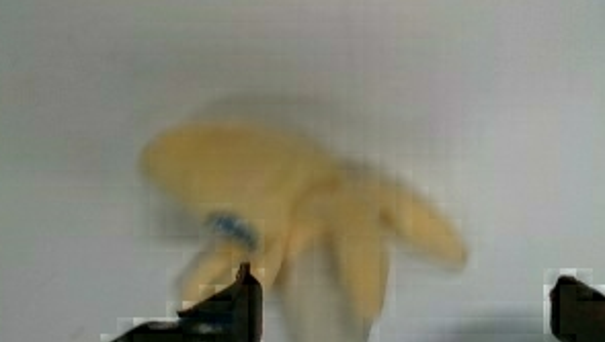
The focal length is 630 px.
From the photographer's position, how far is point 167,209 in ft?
0.804

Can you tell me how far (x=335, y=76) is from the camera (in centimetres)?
25.1

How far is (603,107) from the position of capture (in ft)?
0.825

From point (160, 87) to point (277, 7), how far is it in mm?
56

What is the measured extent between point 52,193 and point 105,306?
1.90 inches

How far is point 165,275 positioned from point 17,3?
123mm

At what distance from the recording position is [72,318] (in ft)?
0.783

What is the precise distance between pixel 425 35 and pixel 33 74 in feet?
0.510

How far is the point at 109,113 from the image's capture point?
248 millimetres

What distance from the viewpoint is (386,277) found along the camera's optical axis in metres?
0.245

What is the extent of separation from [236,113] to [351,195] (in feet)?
0.183

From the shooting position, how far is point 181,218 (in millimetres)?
245

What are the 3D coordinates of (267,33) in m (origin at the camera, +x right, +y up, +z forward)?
(-0.014, 0.055, 0.252)

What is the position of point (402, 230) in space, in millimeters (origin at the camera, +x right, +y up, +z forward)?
(39, -23, 246)

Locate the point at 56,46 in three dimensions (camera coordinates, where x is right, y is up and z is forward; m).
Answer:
(-0.097, 0.050, 0.249)

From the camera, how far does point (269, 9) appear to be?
253mm

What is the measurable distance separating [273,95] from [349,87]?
0.099ft

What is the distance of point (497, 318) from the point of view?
240 mm
